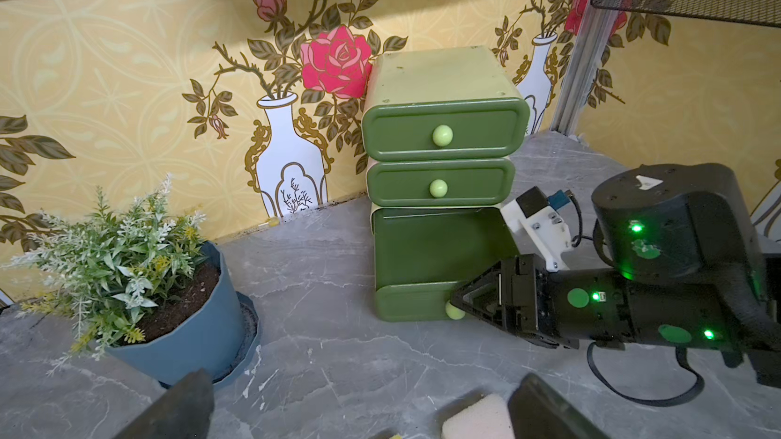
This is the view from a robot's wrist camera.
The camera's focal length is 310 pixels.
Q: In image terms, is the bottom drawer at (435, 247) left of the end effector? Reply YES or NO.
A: NO.
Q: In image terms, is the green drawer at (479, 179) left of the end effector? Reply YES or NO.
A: NO.
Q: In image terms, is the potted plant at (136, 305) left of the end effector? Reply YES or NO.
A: YES.
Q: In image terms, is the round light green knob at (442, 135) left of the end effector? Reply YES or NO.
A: NO.
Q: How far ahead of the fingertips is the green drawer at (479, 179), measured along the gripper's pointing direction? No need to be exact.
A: 13 inches.
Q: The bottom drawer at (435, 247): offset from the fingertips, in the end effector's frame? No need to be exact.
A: Right 4 inches; down 5 inches; forward 11 inches.
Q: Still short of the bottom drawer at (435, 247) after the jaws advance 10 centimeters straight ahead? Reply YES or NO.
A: YES.
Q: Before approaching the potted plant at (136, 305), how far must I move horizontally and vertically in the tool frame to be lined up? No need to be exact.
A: Left 7 inches; down 4 inches.
